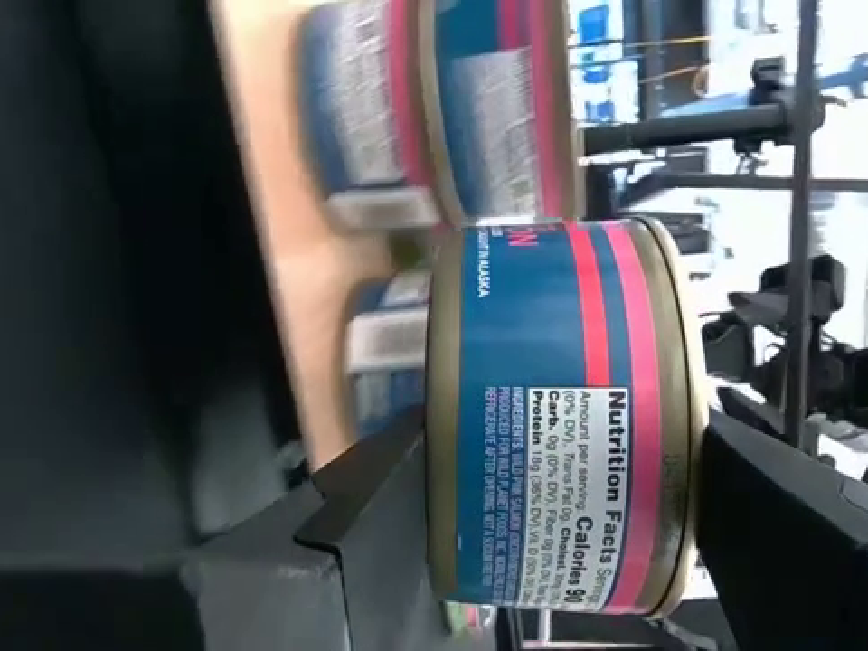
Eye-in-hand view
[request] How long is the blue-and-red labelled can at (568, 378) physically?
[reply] 0.068m
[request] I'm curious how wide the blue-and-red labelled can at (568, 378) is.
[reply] 0.043m
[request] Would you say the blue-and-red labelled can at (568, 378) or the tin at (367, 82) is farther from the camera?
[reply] the tin
